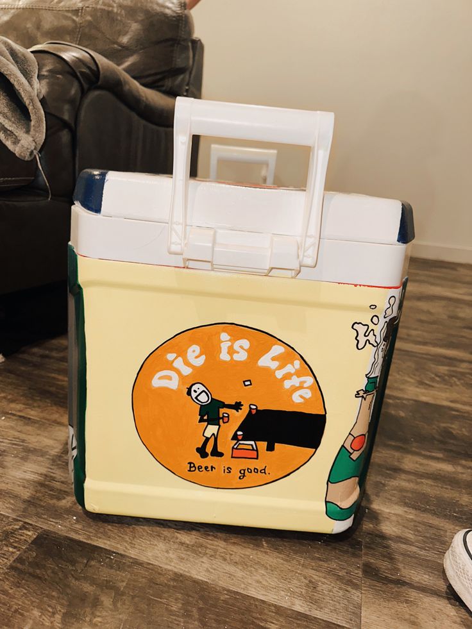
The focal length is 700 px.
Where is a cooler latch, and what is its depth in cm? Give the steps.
Location: (242, 252)
Endpoints: (184, 246), (298, 258)
Size in pixels = √((298 - 184)² + (258 - 246)²) = 115 px
True size ≈ 12.6 cm
Depth = focal length · true size / size in pixels = 700 · 12.6 / 115 = 76.7 cm
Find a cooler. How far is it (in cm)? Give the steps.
Location: (229, 335)
Endpoints: (210, 521), (258, 108)
Size in pixels = √((258 - 210)² + (521 - 108)²) = 416 px
True size ≈ 48.7 cm
Depth = focal length · true size / size in pixels = 700 · 48.7 / 416 = 81.9 cm
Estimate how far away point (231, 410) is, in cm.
84.9
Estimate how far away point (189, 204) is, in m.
0.775
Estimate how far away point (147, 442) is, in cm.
86.8
